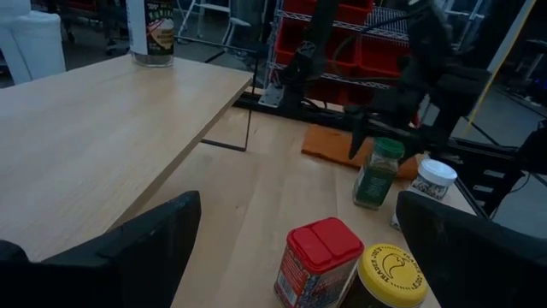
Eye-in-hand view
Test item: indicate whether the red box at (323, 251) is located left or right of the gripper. The answer is right.
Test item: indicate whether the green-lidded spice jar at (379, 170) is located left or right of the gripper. The answer is right.
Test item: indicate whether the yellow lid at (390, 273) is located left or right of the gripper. The answer is right.
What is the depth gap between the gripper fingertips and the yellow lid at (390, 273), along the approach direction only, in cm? About 6.2 cm.
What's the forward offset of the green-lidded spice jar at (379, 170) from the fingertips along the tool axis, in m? 0.271 m along the approach axis.
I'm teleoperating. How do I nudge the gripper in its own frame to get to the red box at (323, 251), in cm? In the gripper frame, the offset from the fingertips to the red box at (323, 251) is 3.1 cm to the right, 10.4 cm down and 10.2 cm forward.
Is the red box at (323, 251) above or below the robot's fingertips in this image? In the image, the red box at (323, 251) is below the robot's fingertips.
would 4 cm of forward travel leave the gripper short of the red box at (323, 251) yes
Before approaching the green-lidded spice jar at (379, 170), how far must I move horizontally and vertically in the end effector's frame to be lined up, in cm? Move the gripper 13.8 cm to the right and 9.9 cm down.
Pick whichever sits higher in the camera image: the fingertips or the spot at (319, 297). The fingertips are higher in the camera image.
